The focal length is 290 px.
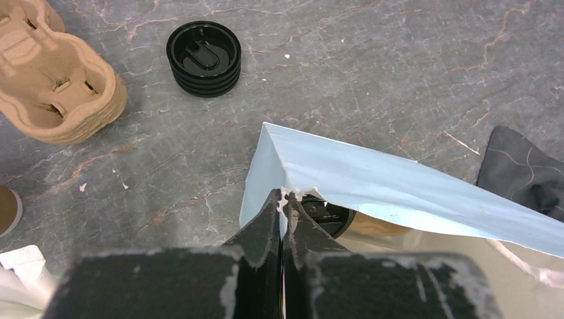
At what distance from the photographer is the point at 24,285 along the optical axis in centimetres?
15.9

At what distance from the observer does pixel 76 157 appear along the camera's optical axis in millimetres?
351

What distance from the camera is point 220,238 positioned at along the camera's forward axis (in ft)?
1.18

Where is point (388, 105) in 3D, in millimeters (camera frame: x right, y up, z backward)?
(160, 86, -449)

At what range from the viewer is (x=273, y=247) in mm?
81

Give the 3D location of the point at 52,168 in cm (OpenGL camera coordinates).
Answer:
(-28.2, -1.0, -34.3)

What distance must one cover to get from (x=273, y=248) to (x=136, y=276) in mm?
51

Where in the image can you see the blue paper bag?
[399,193]

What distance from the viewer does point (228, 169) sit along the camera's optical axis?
38.1cm

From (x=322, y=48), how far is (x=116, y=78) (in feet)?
0.96

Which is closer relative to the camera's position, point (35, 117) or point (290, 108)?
point (35, 117)

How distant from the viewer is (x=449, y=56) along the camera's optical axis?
1.623 ft

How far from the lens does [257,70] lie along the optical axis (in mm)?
422

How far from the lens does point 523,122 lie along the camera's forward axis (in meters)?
0.49

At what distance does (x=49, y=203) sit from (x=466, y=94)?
0.62 metres

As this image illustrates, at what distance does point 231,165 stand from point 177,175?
0.226ft

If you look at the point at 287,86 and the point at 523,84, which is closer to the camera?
the point at 287,86

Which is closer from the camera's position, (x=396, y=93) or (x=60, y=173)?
(x=60, y=173)
